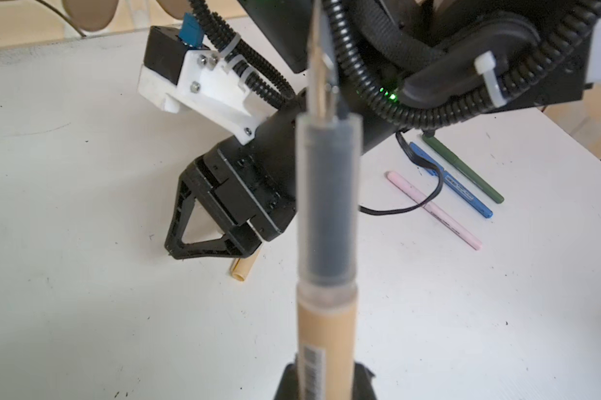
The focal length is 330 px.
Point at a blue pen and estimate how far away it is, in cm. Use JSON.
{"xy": [451, 180], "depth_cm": 43.6}
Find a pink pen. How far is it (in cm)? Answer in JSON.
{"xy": [396, 178], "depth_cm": 42.1}
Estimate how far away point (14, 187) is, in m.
0.309
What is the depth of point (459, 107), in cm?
13.8
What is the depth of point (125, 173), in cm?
34.3
